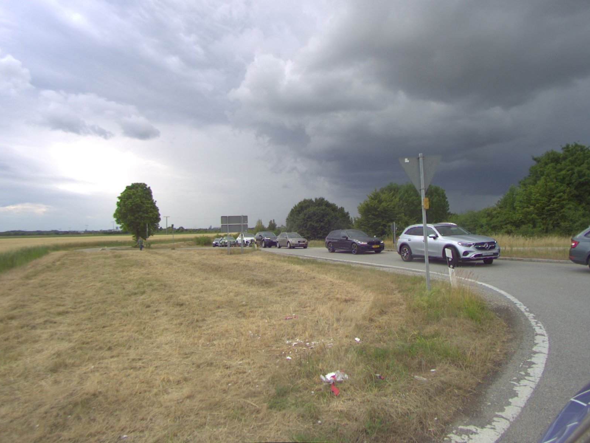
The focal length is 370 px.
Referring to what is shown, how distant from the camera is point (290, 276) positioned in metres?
12.2

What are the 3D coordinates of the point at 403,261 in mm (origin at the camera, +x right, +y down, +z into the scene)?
(4697, 1662, 15908)

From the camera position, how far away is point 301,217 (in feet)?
201

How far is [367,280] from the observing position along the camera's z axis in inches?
421

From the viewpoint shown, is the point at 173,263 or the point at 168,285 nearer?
the point at 168,285

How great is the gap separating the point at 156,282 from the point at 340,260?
9453 millimetres

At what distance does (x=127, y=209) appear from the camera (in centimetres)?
4548

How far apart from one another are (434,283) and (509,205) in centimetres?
3547

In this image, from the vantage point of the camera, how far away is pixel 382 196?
147 ft

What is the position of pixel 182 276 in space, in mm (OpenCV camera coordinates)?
(-4263, 2001, 13776)

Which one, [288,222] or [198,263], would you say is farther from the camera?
[288,222]

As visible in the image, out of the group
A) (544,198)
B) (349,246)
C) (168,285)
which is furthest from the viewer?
(544,198)

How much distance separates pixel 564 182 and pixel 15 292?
44.7 metres

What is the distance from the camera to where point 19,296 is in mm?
9390

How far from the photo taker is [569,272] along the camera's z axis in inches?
422

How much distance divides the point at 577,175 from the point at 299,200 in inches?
1767

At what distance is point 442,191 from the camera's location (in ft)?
154

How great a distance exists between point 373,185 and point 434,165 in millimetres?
38162

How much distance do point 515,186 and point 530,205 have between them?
2.55 meters

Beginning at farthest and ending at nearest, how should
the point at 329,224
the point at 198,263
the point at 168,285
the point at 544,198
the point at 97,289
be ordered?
the point at 329,224
the point at 544,198
the point at 198,263
the point at 168,285
the point at 97,289

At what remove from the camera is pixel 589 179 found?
3688 centimetres

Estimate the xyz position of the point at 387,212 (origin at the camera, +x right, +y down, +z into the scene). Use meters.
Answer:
(11.01, -0.99, 43.93)

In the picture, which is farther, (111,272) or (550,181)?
(550,181)
